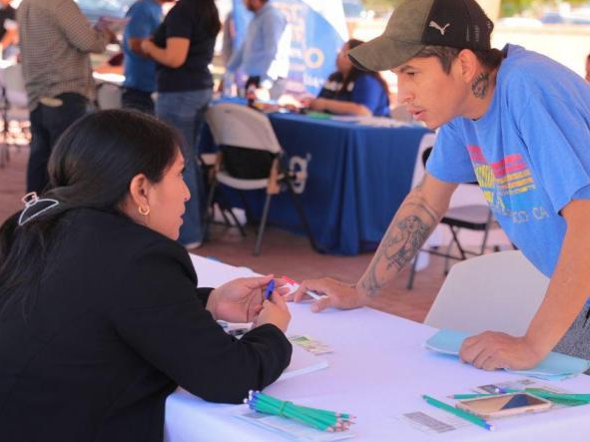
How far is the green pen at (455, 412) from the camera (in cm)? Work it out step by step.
Opposite edges: (422, 396), (492, 427)
Actual span parallel to the image plane ≈ 11.2 cm
Apparent span = √((492 − 422)² + (427 − 396)²) = 77 px
Focal length ≈ 1130 px
Depth = focal length × actual span ÷ apparent span = 1130 × 11.2 ÷ 77 = 164.4 cm
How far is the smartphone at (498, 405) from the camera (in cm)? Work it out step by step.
Opposite edges: (463, 410), (548, 401)
Actual span parallel to the image plane ≈ 12.7 cm
Apparent span = √((548 − 463)² + (410 − 401)²) = 85 px
Depth = focal length × actual span ÷ apparent span = 1130 × 12.7 ÷ 85 = 168.8 cm
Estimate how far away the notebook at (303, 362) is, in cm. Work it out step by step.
Opposite edges: (292, 350), (328, 366)
Actual span parallel to the image plane ≈ 6.5 cm
Apparent span = √((328 − 292)² + (366 − 350)²) = 39 px
Depth = focal length × actual span ÷ apparent span = 1130 × 6.5 ÷ 39 = 188.3 cm
